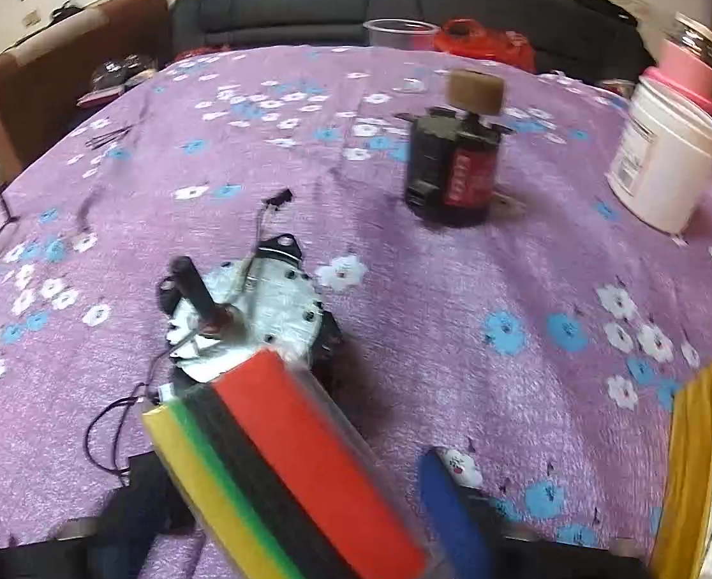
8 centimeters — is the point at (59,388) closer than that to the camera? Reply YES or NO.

NO

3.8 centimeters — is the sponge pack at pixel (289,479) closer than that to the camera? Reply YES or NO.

NO

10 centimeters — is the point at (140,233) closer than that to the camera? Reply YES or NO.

NO

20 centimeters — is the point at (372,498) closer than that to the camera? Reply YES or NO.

YES

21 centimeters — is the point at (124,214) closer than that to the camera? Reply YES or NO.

NO

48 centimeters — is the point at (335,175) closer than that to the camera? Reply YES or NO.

YES

